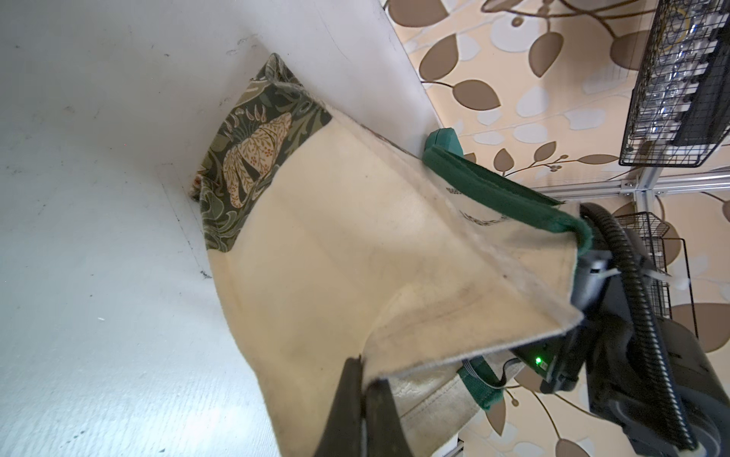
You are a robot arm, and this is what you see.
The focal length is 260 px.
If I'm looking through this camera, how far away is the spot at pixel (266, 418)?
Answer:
0.250 metres
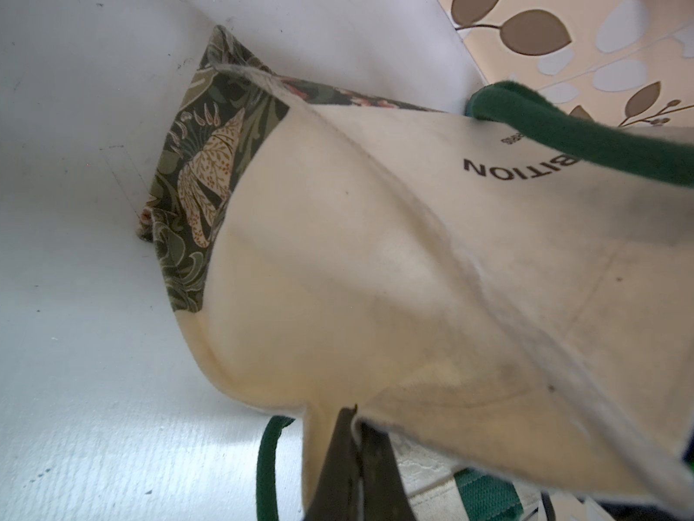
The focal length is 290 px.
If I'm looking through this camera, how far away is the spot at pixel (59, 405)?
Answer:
0.161 metres
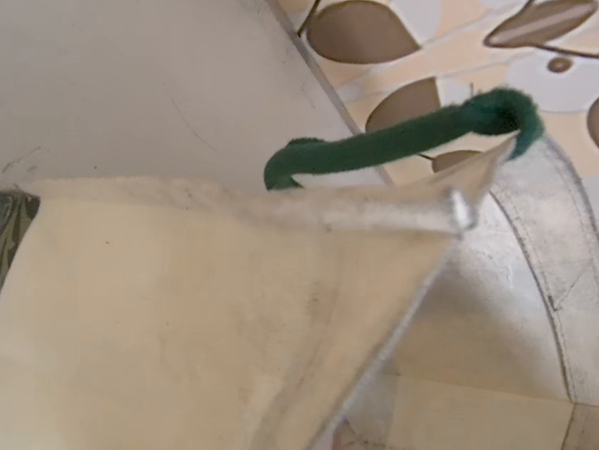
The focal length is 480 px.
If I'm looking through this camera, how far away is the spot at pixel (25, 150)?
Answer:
0.245 metres
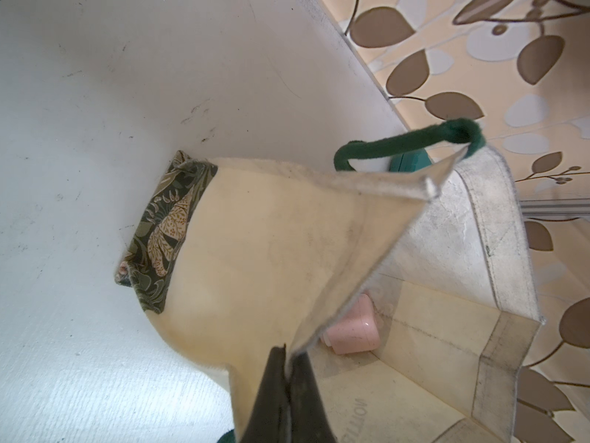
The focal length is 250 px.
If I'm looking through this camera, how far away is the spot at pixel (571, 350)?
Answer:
0.579 metres
